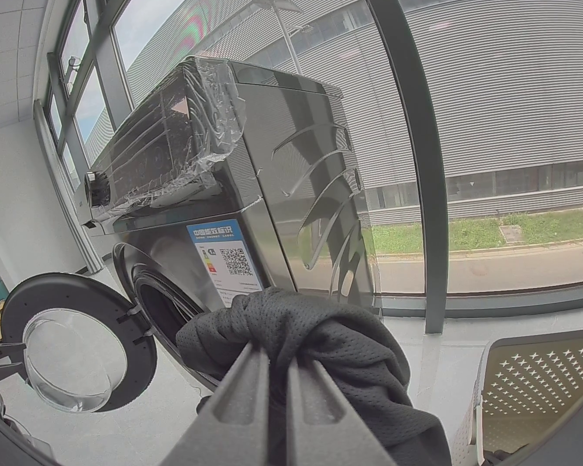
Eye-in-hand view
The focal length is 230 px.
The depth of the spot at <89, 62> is one thousand nineteen millimetres.
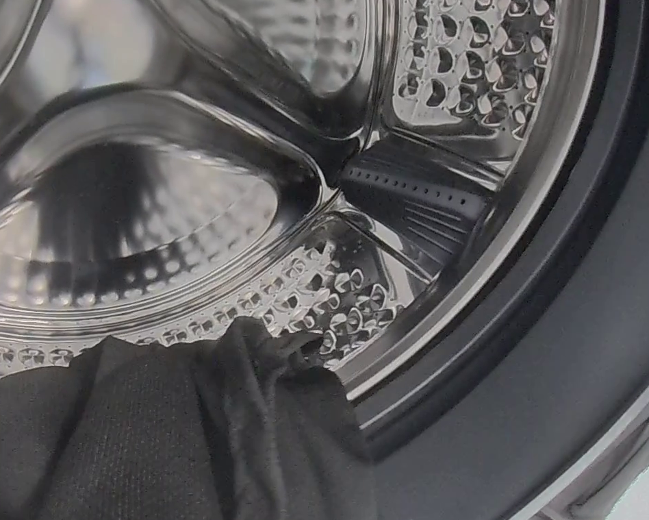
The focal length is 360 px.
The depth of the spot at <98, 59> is one hundred ninety-five millimetres.
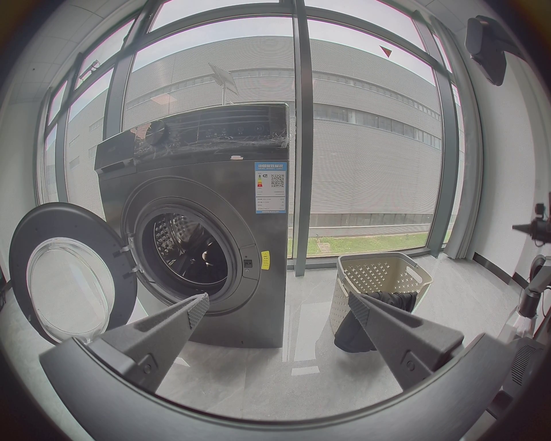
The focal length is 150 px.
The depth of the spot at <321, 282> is nine hundred thirty-nine millimetres.
